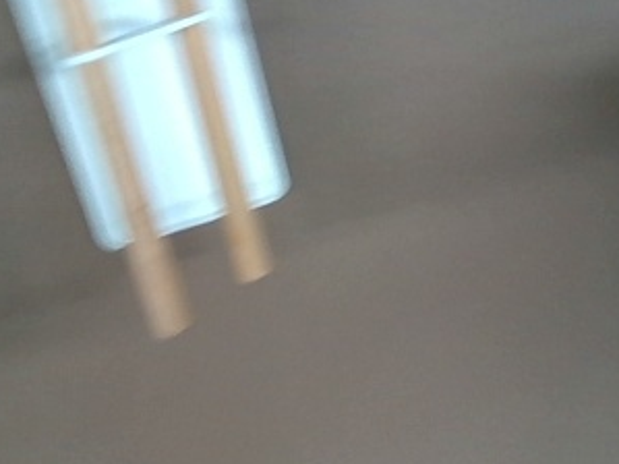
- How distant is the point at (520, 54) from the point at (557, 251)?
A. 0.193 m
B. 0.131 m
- B. 0.131 m
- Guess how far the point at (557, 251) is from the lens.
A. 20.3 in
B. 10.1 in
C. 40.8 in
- A. 20.3 in
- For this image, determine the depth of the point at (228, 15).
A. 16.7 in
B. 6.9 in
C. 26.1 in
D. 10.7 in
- A. 16.7 in
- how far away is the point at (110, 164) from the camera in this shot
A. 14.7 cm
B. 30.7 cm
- B. 30.7 cm
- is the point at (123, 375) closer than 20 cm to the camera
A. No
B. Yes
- A. No
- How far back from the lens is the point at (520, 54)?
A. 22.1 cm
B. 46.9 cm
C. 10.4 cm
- B. 46.9 cm
